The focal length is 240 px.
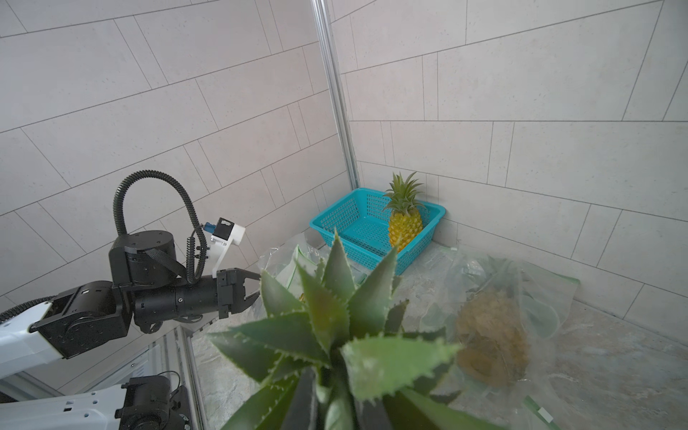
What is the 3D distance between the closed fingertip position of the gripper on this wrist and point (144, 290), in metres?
0.36

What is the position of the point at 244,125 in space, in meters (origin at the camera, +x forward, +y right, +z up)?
(0.674, -0.248, 0.266)

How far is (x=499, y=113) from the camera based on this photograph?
0.46m

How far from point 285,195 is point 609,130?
0.73m

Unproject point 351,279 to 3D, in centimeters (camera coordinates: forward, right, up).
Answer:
(9.8, 0.7, -1.9)

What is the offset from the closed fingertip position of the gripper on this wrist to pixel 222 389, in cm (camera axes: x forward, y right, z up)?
(45.4, -25.3, -29.2)

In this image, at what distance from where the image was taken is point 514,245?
55.4 centimetres

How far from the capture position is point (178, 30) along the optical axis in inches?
21.30

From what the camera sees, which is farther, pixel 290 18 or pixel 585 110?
pixel 290 18

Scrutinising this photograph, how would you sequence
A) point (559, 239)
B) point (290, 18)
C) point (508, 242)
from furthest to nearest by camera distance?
point (290, 18) → point (508, 242) → point (559, 239)

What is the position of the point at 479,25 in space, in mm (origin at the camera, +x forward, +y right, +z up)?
(418, 254, 327)

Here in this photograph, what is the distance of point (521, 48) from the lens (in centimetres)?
39.0

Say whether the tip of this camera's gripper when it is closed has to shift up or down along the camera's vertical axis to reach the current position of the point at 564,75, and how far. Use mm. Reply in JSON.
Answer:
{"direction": "up", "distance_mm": 268}

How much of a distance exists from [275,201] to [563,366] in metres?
0.76

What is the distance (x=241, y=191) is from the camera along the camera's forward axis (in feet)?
2.37

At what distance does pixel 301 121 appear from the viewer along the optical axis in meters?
0.76

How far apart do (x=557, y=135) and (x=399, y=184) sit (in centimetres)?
30.2

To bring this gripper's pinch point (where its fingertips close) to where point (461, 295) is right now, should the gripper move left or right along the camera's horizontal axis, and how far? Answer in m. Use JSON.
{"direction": "right", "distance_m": 0.259}

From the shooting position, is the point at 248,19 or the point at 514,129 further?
the point at 248,19

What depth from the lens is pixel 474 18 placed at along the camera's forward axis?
0.42 m

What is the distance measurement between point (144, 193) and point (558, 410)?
91.2 cm

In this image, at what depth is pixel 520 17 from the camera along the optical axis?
0.38 metres

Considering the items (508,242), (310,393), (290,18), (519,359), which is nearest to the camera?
(310,393)

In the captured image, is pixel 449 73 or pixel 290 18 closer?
pixel 449 73

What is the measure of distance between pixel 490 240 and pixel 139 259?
70.1cm

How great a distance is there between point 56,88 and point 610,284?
1.12m

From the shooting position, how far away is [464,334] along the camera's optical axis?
39.7 cm
